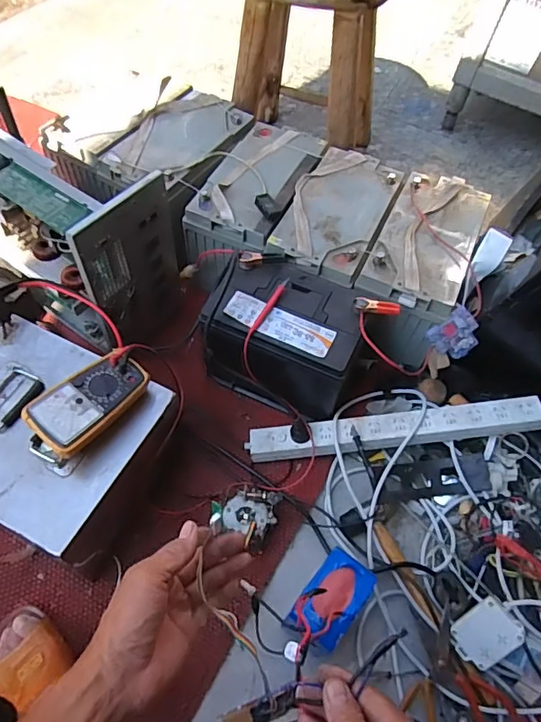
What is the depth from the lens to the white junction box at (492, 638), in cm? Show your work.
Edges: (461, 657), (512, 615)
Real span across the line of sight ≈ 9.1 cm
Span in the image = sqrt((512 - 461)^2 + (657 - 615)^2) = 66 px
Focal length ≈ 520 px
Depth = focal length * real span / span in the image = 520 * 9.1 / 66 = 71.7 cm
